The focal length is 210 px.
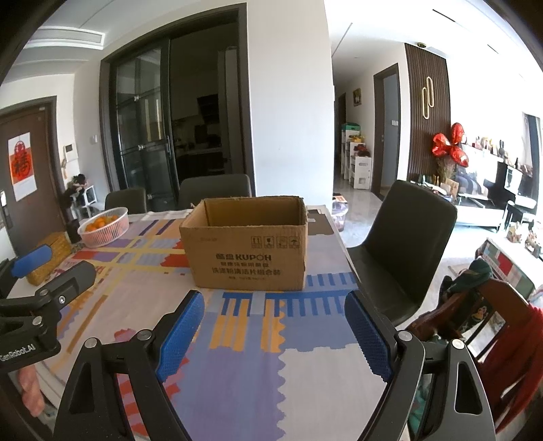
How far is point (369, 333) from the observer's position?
77 mm

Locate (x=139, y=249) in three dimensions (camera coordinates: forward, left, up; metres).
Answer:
(0.577, 0.437, -0.052)

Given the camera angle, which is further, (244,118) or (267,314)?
(244,118)

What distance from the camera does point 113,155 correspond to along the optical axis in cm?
156.7

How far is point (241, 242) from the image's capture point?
35.8cm

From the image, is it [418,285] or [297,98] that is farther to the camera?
[297,98]

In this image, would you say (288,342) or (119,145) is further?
(119,145)

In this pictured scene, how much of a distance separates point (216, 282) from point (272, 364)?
20.7cm

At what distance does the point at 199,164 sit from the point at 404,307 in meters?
3.62

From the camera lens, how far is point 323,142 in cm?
139.5

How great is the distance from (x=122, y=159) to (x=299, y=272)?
7.129 feet

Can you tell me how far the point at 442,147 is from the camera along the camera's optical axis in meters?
1.72

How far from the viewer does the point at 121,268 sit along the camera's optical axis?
0.49 m

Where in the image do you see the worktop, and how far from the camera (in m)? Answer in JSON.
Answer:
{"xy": [237, 373], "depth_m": 0.257}

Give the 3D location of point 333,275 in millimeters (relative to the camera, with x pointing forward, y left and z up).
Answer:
(448, -131, -94)

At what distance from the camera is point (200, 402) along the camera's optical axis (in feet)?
0.68

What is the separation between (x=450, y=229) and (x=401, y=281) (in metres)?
0.28

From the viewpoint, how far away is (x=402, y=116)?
6.405ft
